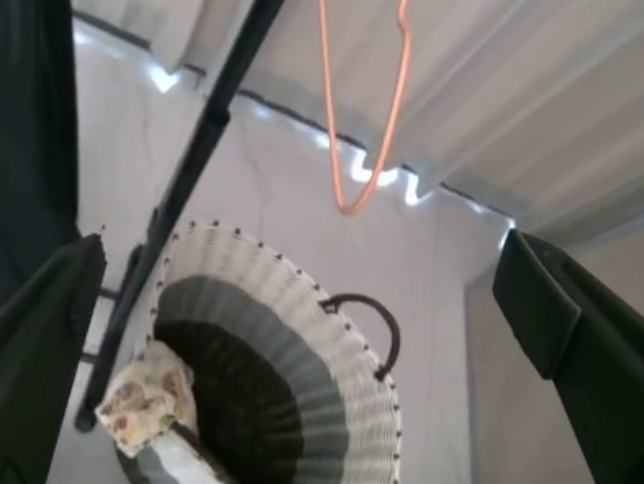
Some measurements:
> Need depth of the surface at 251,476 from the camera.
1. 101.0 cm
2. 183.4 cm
1
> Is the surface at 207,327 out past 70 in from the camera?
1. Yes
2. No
2
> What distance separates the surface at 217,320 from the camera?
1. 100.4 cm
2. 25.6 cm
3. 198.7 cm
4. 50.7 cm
1
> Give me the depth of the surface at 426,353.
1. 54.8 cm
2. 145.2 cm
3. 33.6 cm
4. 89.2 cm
2
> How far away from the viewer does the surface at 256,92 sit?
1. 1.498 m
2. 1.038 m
1
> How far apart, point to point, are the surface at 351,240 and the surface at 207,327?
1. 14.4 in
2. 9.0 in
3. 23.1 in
3
